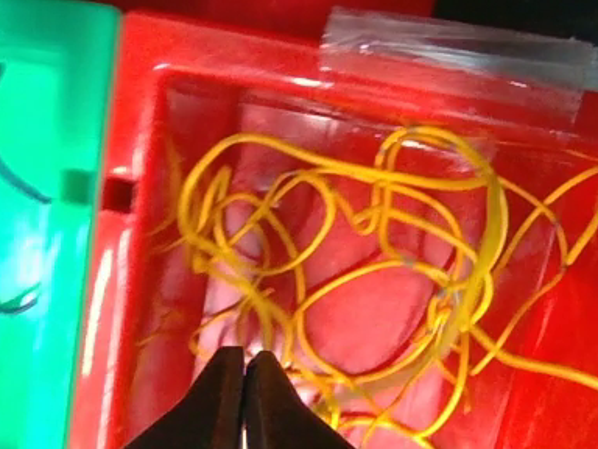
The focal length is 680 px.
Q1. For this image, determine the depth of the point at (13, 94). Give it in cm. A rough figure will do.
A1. 21 centimetres

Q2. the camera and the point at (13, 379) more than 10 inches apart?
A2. No

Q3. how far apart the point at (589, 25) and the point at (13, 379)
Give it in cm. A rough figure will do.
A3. 20 centimetres

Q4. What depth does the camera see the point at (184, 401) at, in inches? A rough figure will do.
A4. 4 inches

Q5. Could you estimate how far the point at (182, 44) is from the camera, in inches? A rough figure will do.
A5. 5 inches

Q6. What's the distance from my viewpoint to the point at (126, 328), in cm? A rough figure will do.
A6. 14 centimetres

